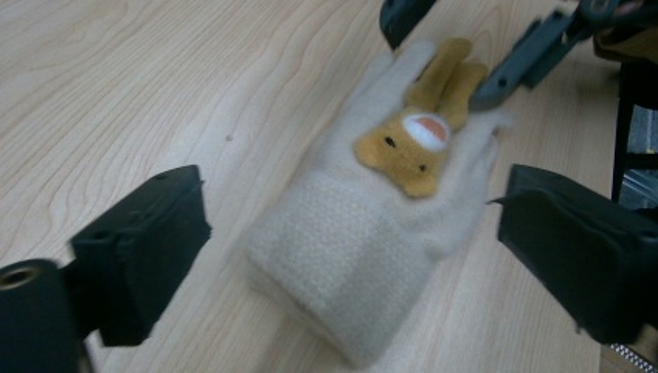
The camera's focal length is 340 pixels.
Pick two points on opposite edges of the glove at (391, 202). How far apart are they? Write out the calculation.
Real size ≈ 8.4 cm
Endpoints: (314, 144), (454, 249)
Size in pixels = √((454 - 314)² + (249 - 144)²) = 175 px
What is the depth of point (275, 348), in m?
0.153
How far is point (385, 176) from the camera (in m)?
0.150
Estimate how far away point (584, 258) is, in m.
0.067
